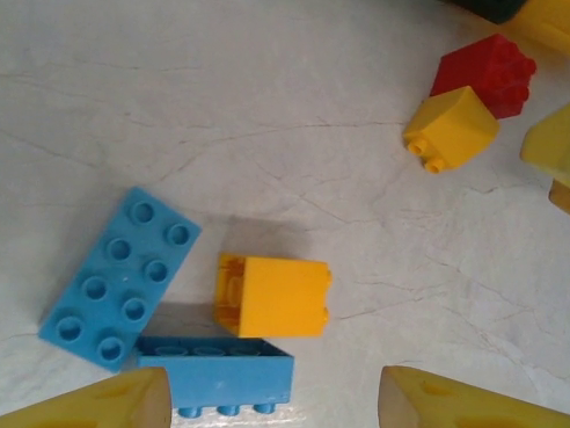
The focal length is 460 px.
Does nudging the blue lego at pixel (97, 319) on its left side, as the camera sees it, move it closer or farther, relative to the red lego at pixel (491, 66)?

closer

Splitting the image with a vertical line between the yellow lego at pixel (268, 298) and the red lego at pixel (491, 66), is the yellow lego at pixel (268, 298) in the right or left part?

left

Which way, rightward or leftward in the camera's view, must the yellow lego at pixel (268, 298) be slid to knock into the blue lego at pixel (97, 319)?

leftward

